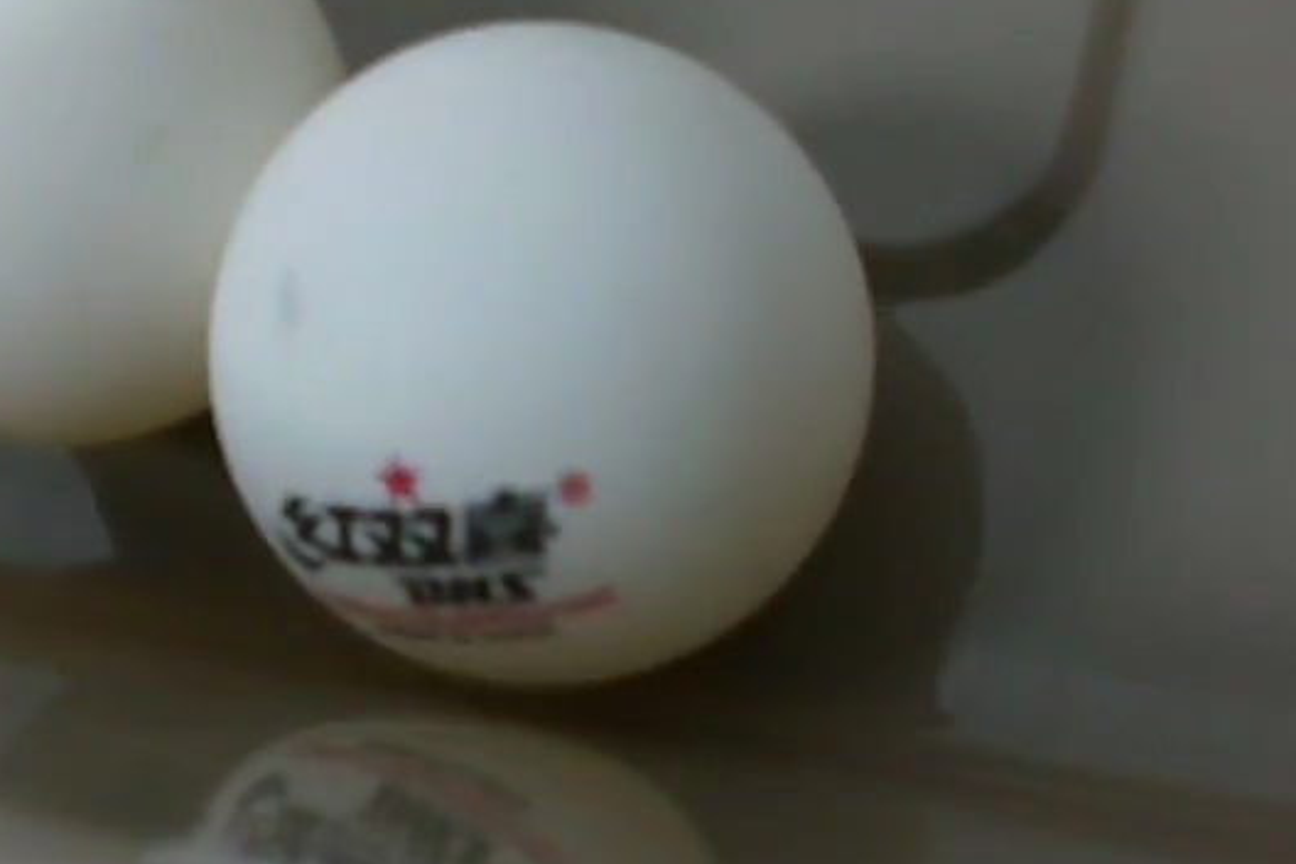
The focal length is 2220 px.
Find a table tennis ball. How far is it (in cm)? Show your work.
Location: (536, 295)
Edges: (212, 354), (872, 354)
Size in the image = 872 − 212 = 660 px
Actual size ≈ 3.7 cm
Depth = focal length × actual size ÷ size in the image = 2220 × 3.7 ÷ 660 = 12.4 cm
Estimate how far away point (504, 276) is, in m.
0.12
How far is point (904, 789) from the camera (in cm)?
14.3
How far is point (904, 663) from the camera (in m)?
0.15
